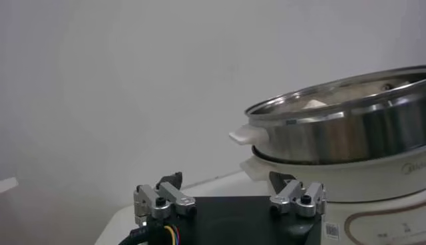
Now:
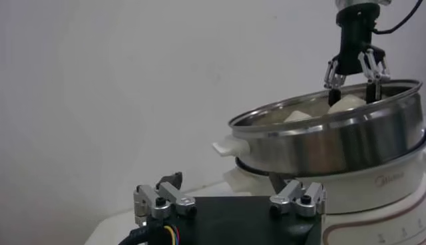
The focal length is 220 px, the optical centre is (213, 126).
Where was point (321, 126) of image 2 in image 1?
[342, 113]
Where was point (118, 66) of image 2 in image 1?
[133, 60]
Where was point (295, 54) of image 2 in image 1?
[310, 43]
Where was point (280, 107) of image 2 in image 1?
[297, 96]
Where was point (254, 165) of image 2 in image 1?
[272, 153]
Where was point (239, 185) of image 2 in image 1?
[258, 174]
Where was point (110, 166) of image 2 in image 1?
[127, 158]
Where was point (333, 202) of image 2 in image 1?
[355, 191]
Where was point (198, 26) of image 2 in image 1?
[211, 18]
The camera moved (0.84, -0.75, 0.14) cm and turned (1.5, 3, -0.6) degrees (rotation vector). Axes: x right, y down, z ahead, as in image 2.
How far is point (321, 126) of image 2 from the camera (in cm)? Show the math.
Same point in image 1: (342, 113)
Lens distortion: small
Without the rotation = (342, 113) rotated by (-1.5, -3, 0.6) degrees = (327, 120)
Parallax in x = 327 - 321 = 6 px, too small to triangulate
Estimated depth ≈ 25.8 cm
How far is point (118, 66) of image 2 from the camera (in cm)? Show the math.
Same point in image 1: (133, 60)
Lens distortion: small
Without the rotation = (133, 60) rotated by (-1.5, -3, 0.6) degrees = (121, 64)
Parallax in x = 121 - 118 = 3 px, too small to triangulate
Estimated depth ≈ 62.0 cm
